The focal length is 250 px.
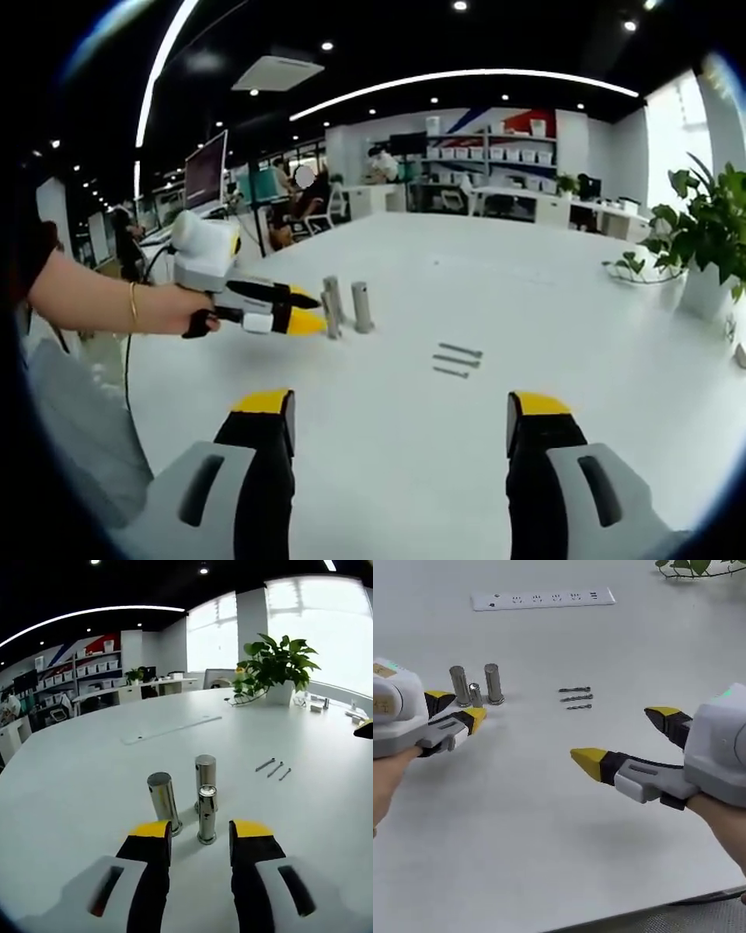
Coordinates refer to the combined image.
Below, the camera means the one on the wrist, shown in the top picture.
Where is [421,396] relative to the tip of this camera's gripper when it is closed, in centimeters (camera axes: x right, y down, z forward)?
(2.7, 4.3, 8.8)

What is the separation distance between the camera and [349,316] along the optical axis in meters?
0.350

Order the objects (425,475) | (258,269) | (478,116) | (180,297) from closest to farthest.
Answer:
1. (425,475)
2. (180,297)
3. (258,269)
4. (478,116)

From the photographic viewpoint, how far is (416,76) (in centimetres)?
298.5

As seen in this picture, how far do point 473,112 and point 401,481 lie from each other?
6043 mm

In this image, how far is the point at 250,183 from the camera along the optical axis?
5.114ft

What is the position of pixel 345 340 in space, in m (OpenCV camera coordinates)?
(-0.054, 0.069, 0.301)

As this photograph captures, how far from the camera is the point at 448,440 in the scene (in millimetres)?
167

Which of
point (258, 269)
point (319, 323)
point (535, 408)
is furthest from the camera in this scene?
point (258, 269)

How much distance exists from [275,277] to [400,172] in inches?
161.38

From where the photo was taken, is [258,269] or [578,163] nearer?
[258,269]

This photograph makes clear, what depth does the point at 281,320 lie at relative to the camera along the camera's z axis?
0.793 ft

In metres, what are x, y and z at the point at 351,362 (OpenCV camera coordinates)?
(-0.041, 0.086, 0.263)

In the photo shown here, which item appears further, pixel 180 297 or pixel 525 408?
pixel 180 297

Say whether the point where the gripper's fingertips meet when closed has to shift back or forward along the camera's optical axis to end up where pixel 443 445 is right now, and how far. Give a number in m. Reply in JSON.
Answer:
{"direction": "forward", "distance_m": 0.038}

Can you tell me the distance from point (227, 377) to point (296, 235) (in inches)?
88.74

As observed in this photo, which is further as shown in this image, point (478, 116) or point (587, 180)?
point (478, 116)

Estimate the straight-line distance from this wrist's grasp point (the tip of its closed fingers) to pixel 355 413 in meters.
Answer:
0.098

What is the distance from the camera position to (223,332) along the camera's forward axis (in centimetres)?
32.1

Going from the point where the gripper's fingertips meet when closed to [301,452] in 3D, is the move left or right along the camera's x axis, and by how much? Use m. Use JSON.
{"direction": "left", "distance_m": 0.076}

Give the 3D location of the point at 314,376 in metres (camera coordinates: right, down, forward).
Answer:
(-0.078, 0.097, 0.243)

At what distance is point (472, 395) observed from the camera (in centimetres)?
20.7

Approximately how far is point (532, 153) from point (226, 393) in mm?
5540

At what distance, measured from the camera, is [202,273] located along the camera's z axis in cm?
18.2

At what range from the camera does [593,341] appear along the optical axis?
0.240 metres

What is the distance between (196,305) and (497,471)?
0.983ft

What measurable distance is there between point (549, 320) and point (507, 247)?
1.169 ft
